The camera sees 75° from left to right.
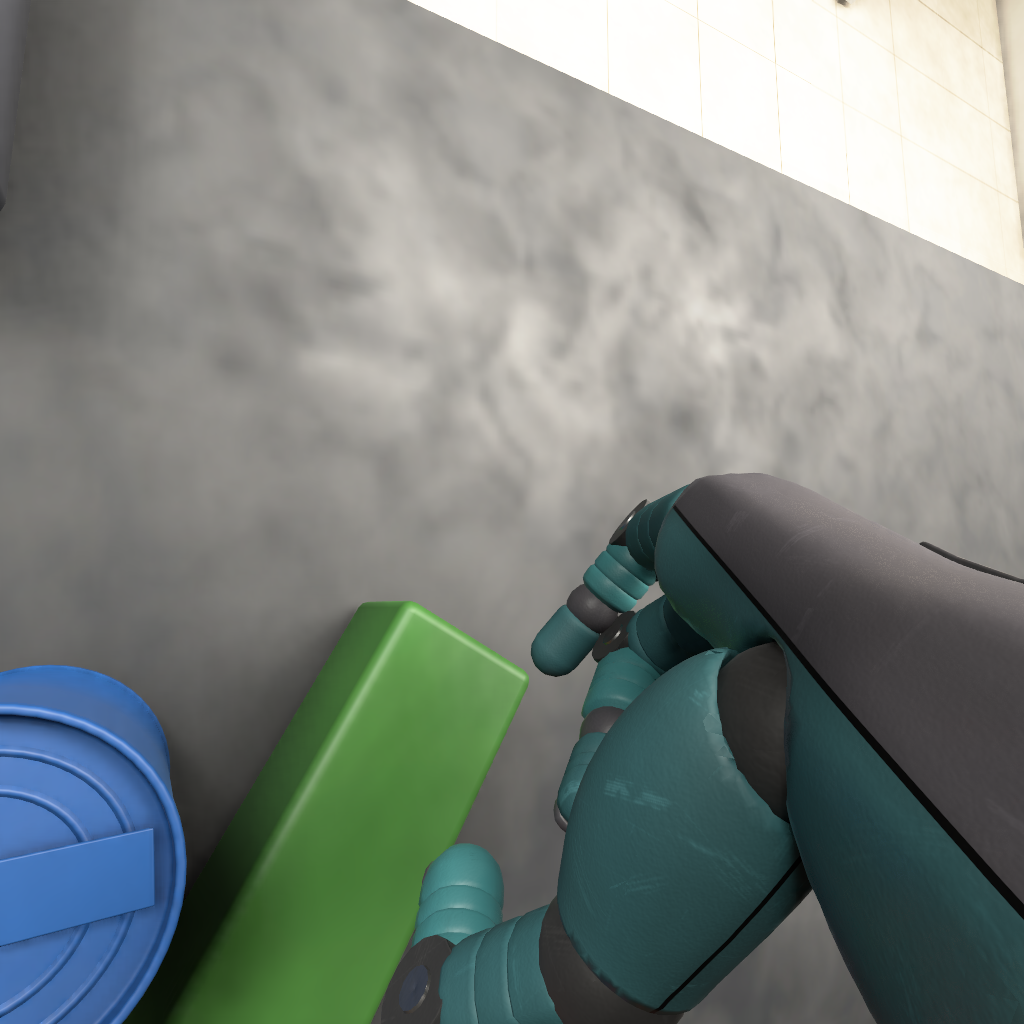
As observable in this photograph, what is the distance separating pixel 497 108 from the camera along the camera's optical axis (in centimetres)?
29.4

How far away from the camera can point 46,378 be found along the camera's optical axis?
200 mm

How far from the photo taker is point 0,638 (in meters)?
0.19

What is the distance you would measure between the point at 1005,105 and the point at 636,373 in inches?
130.92

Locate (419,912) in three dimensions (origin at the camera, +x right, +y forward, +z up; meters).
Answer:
(-0.017, 0.126, -0.075)

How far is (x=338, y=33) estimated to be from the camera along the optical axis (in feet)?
0.86

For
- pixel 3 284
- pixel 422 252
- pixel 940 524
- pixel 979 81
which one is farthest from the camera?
pixel 979 81

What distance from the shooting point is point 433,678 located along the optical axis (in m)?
0.20

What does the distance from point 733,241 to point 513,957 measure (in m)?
0.35

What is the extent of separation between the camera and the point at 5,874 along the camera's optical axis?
114 millimetres

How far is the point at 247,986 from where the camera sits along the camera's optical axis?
16.2 centimetres

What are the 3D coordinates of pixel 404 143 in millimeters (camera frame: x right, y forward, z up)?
(-43, 269, 149)

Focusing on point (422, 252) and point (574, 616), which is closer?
point (574, 616)

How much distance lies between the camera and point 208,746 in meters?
0.21

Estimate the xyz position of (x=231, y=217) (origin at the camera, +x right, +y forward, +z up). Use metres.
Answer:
(-0.098, 0.232, 0.103)

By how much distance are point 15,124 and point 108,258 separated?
4.3 centimetres

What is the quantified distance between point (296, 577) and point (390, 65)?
0.21 m

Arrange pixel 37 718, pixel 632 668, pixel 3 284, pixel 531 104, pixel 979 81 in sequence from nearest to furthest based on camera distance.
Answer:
pixel 37 718 < pixel 632 668 < pixel 3 284 < pixel 531 104 < pixel 979 81

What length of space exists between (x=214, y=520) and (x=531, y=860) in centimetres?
17.3

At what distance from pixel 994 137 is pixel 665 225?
10.097ft

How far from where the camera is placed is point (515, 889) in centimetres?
25.2

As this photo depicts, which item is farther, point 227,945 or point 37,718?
point 227,945
